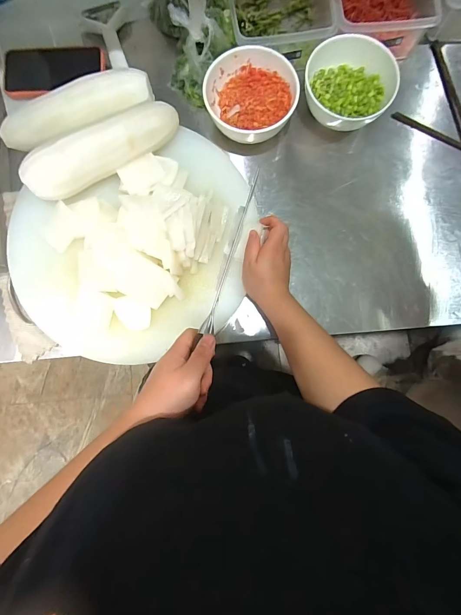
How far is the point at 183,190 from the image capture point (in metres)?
0.457

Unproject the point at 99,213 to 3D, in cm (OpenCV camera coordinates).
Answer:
(-19.4, -14.0, 46.4)

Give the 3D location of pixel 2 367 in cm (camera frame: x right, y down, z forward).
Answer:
(-95.7, 25.2, 131.4)

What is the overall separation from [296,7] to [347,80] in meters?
0.185

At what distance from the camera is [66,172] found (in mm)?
422

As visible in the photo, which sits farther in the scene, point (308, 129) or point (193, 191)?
point (308, 129)

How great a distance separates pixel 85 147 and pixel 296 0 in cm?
45.4

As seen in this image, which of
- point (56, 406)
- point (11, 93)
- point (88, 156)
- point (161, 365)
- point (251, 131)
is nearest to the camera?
point (161, 365)

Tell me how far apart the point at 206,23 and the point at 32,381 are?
1354 mm

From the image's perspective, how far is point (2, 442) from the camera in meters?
1.311

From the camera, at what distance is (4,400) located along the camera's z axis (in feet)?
4.292

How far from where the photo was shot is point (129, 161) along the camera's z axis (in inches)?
17.93

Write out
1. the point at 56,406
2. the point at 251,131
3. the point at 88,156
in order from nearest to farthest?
the point at 88,156
the point at 251,131
the point at 56,406

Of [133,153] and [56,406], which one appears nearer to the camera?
[133,153]

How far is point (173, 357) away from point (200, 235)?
0.642 feet

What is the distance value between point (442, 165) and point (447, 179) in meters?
0.024

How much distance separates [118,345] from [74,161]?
10.06 inches

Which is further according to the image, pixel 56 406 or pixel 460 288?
pixel 56 406

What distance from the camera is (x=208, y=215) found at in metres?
0.451

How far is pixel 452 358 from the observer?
3.562 ft

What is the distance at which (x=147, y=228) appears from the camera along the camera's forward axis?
42.9 centimetres

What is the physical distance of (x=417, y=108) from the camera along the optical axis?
522mm

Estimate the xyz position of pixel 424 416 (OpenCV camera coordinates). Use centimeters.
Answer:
(19.4, 10.9, 31.2)
